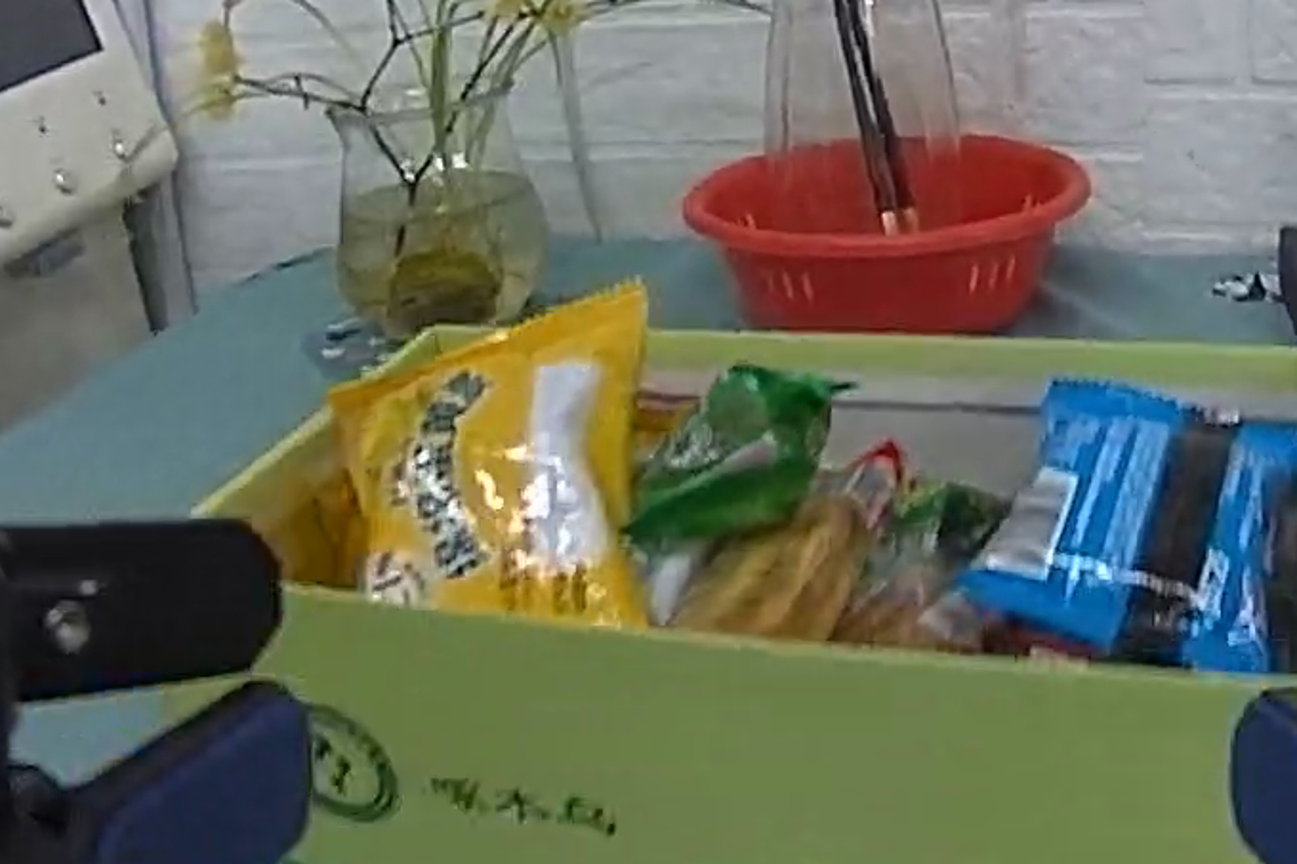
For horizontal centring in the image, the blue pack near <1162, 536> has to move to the left.
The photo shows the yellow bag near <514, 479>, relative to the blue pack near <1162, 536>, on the left.
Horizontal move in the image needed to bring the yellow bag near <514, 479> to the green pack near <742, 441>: right.
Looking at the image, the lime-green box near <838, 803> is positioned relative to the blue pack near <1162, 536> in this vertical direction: down.
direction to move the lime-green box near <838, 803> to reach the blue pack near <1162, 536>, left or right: right
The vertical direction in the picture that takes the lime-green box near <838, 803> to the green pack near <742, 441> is up.
